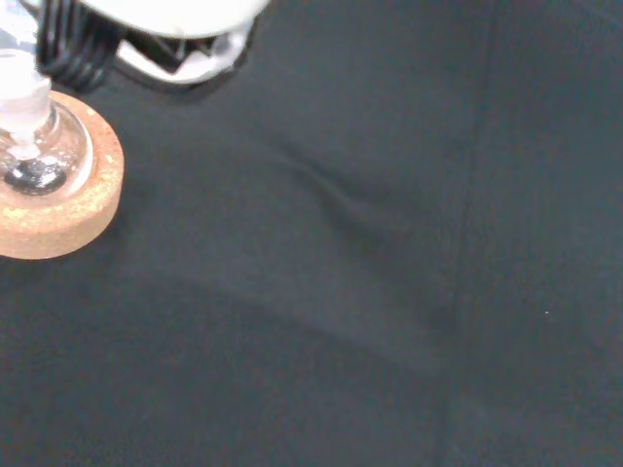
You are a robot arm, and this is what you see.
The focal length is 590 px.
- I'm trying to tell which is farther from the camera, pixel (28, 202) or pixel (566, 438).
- Pixel (566, 438).
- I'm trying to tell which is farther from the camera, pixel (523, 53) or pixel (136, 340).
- Pixel (523, 53).
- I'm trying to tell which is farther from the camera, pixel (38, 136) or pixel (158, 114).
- Pixel (158, 114).
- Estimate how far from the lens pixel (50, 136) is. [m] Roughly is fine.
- 0.25 m.
